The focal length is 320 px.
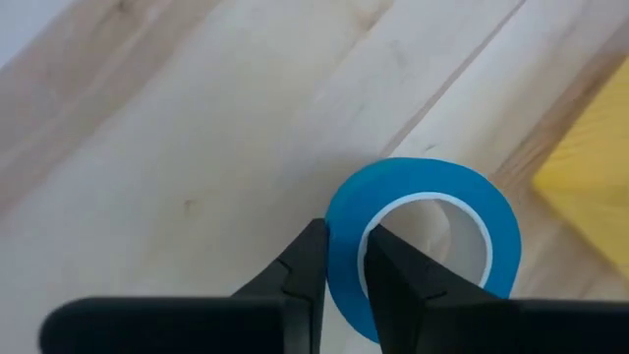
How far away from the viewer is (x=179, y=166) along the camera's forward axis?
0.411 feet

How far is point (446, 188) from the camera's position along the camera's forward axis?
97 millimetres

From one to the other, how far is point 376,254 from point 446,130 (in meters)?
0.081

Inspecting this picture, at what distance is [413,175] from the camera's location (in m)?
0.096

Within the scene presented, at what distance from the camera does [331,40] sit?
0.133 meters

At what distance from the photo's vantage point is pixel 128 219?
0.123 m

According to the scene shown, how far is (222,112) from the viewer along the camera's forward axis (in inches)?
5.01

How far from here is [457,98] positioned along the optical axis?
0.141 metres

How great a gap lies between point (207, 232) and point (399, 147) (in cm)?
8.7

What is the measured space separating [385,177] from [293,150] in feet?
0.155

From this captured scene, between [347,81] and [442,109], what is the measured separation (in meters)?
0.044

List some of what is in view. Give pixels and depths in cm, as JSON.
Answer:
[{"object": "blue tape roll", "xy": [423, 236], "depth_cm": 14.3}]

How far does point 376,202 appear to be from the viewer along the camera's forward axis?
0.313 feet

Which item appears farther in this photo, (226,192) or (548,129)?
(548,129)

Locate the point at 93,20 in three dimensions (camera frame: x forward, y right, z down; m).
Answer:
(0.120, -0.084, -0.060)

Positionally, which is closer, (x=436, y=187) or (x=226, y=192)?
(x=436, y=187)

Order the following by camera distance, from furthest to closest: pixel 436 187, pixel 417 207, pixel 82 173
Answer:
1. pixel 417 207
2. pixel 82 173
3. pixel 436 187

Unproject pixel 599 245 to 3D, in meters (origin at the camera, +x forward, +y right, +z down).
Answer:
(0.144, 0.130, 0.030)
